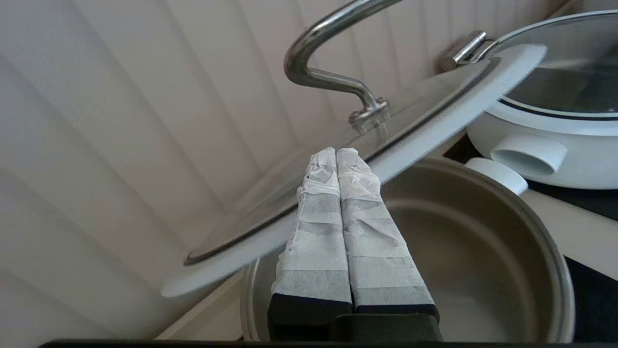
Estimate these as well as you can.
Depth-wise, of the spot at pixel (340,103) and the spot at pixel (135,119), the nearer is the spot at pixel (135,119).
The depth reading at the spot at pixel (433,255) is 16.5 inches.
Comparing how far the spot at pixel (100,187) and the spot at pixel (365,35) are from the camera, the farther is the spot at pixel (365,35).
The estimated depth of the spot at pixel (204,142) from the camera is 15.5 inches.
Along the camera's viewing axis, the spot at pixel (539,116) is 15.2 inches out.
